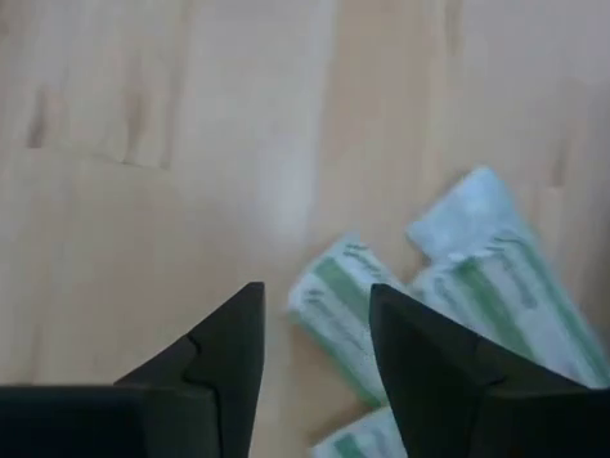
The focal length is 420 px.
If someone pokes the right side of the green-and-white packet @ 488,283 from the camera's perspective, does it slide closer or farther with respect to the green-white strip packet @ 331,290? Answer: closer
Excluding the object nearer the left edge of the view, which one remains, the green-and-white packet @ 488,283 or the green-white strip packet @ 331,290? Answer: the green-and-white packet
